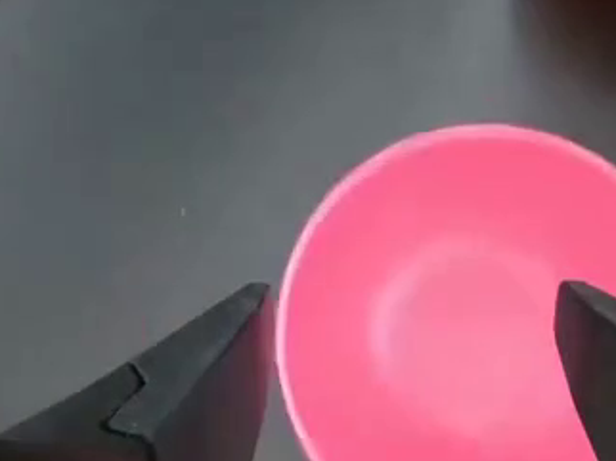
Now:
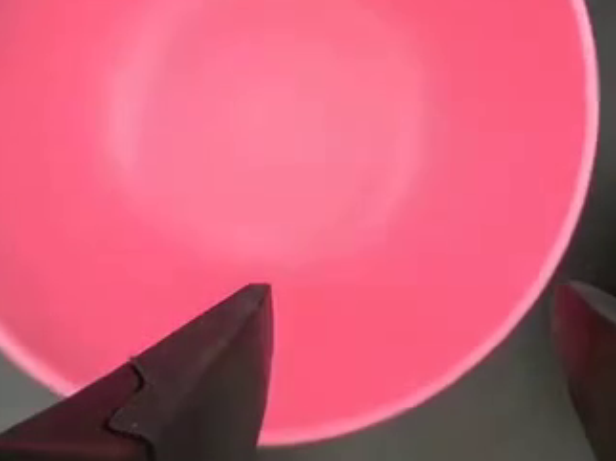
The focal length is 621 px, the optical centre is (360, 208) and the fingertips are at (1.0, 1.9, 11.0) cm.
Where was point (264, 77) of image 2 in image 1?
[474, 312]
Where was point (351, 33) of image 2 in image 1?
[536, 289]
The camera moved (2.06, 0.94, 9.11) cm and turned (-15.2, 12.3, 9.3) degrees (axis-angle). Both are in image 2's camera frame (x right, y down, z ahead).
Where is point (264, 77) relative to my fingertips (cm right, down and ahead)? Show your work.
Same point in image 1: (474, 312)
Lens distortion: small
With the camera's turn undone = (474, 312) rotated by (15.2, -12.3, -9.3) degrees = (341, 137)
Parallax in x = 341 - 264 = 77 px
Pixels from centre = 341 - 360 = -19 px
Depth = (focal length * move right - pixels from centre * move ahead) / parallax = (621 * 2.06 - (-19) * 9.11) / 77 = (1279.26 - (-173.09)) / 77 = 1452.35 / 77 = 18.9 cm
Right of the camera = (x - centre x) * depth / focal length = (264 - 360) * 18.9 / 621 = -2.9 cm
Down from the camera = (y - centre y) * depth / focal length = (77 - 208) * 18.9 / 621 = -4.0 cm
From the fingertips = (right, down, depth) - fingertips = (-2.9, -4.0, 18.9) - (1.0, 1.9, 11.0) = (-3.9, -5.9, 7.9) cm
Would the fingertips close on that exact spot? no
